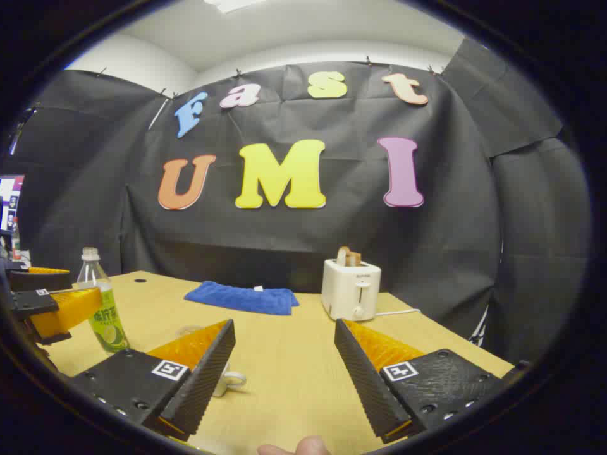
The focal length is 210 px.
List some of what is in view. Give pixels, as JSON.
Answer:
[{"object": "white teapot", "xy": [228, 379]}, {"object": "bottle", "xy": [103, 313]}]

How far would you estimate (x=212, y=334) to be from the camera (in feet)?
0.35

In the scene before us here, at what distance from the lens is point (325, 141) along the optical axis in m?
0.74

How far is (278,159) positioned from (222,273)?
1.878ft

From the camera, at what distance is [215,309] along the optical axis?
1.641 ft

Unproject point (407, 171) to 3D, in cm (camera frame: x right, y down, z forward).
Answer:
(36.6, -22.2, 61.6)

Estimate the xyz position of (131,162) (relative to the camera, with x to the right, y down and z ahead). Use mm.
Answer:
(-1073, -483, 859)

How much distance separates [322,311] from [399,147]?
0.69 metres

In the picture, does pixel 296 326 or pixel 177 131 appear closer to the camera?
pixel 296 326

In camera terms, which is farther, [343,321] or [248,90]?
[248,90]

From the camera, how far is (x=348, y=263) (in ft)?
1.83

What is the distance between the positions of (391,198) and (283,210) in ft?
1.28

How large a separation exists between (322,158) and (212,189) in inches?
19.20

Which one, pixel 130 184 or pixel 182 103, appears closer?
pixel 130 184

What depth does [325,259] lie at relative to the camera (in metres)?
0.70

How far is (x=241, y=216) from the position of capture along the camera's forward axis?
766 millimetres

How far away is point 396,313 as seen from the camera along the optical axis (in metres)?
0.50

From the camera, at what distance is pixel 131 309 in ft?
1.17
